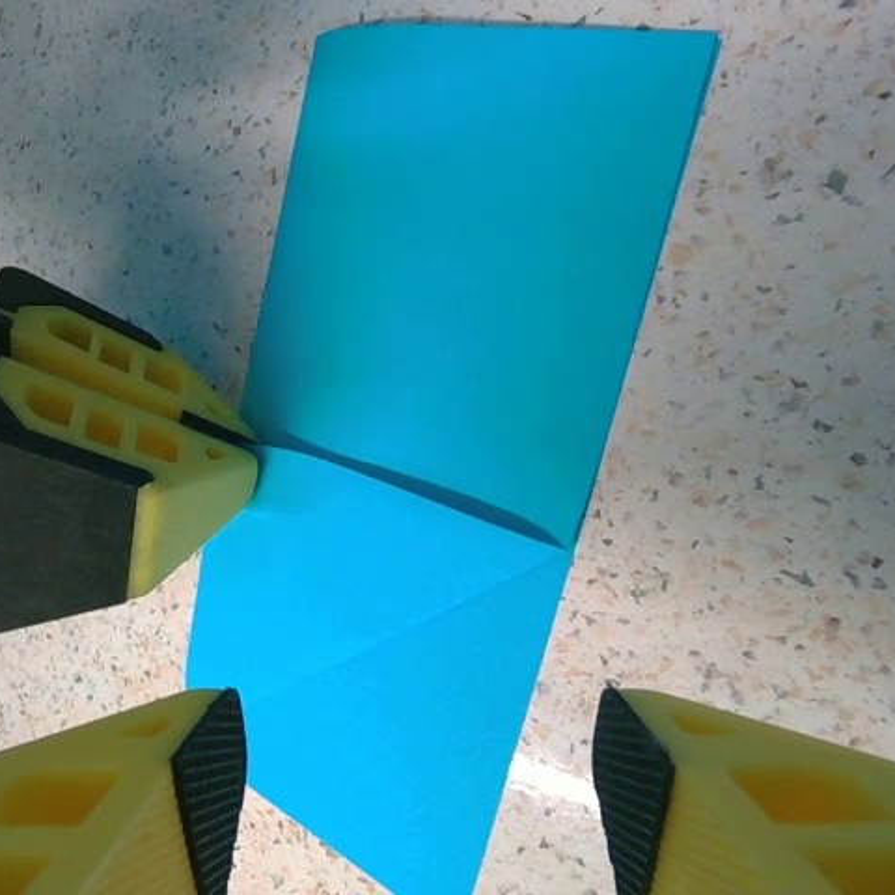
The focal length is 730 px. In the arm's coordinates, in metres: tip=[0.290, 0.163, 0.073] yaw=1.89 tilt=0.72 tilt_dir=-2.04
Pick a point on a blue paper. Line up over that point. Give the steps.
Blue paper: at (483, 185)
Where the gripper would land: (590, 631)
Offset right in the picture ~ -0.021 m
Offset up in the picture ~ 0.095 m
Picture right, in the arm's axes = (cos(yaw), sin(yaw)) = (cos(1.89), sin(1.89)) = (-0.314, 0.949)
Picture up, in the arm's axes = (-sin(yaw), cos(yaw)) = (-0.949, -0.314)
Move = offset right * picture right + offset up * picture up = -0.021 * (-0.314, 0.949) + 0.095 * (-0.949, -0.314) = (-0.084, -0.050) m
Goal = tip + move = (0.290, 0.163) + (-0.084, -0.050) = (0.206, 0.113) m
Length of the move = sqrt((-0.084)**2 + (-0.050)**2) = 0.098 m
Lined up already (within 0.02 m)? 0.098 >= 0.02, so no
